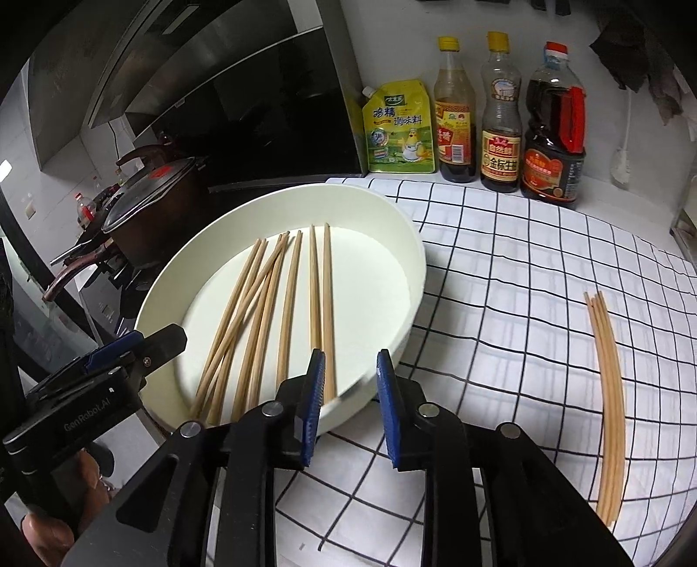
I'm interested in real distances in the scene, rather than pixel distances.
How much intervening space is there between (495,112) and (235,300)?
1.406 feet

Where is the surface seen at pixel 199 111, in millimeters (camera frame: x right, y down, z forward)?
(-366, -450, 456)

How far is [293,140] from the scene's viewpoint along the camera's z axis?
45.1cm

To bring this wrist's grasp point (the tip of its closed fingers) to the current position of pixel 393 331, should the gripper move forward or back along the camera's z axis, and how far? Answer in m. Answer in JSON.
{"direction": "forward", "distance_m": 0.085}

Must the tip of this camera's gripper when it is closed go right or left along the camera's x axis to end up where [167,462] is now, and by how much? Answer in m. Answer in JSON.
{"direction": "left", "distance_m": 0.052}

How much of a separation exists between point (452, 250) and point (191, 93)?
670 millimetres

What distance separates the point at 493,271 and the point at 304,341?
0.209 meters

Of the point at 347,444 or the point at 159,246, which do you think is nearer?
the point at 347,444

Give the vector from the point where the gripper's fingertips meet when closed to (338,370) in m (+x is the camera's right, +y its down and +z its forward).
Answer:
(-0.010, 0.020, 0.073)

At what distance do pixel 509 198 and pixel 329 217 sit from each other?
9.71 inches

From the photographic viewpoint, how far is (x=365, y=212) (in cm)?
27.7

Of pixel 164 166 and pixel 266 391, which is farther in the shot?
pixel 164 166

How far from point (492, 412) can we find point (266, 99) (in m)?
0.580

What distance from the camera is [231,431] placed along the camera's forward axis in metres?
0.069

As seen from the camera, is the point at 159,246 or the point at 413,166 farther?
the point at 413,166

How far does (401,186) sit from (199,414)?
379mm

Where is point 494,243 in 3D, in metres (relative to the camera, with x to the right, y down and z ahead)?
(0.174, -0.065, 0.285)

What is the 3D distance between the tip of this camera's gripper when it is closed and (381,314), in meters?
0.106

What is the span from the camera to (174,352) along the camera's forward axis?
0.135 metres

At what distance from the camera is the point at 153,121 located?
519mm

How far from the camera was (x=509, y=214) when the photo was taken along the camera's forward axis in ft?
0.977

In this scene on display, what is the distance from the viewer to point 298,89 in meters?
0.355

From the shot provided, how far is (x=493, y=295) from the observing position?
0.241 meters

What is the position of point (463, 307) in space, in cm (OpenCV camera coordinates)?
(10.9, 0.9, 24.2)

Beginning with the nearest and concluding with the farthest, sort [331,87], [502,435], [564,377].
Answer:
[502,435] → [564,377] → [331,87]

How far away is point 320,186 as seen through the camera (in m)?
0.294

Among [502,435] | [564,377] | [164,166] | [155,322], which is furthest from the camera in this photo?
[164,166]
